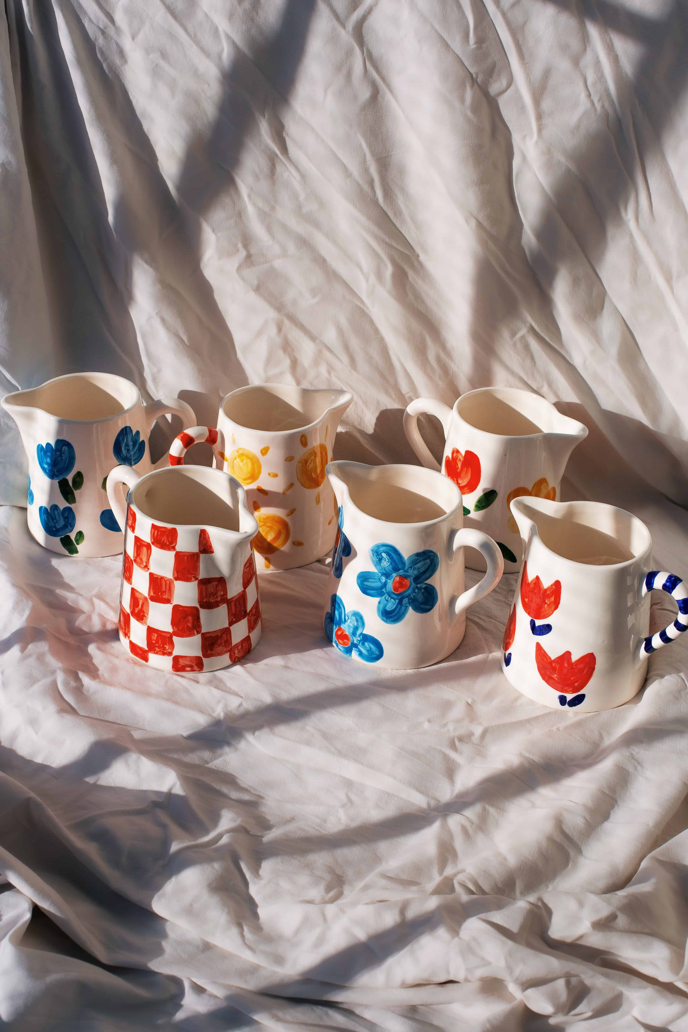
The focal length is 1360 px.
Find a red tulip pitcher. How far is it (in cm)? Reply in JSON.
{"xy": [498, 457], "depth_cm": 94.6}
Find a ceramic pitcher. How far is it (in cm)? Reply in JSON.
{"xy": [186, 569], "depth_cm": 85.5}
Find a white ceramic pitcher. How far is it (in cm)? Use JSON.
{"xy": [400, 566], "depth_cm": 86.0}
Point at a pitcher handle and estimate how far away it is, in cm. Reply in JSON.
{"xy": [489, 559], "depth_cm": 88.0}
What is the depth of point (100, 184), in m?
1.007
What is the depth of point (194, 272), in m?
1.033
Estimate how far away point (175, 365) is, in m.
1.054
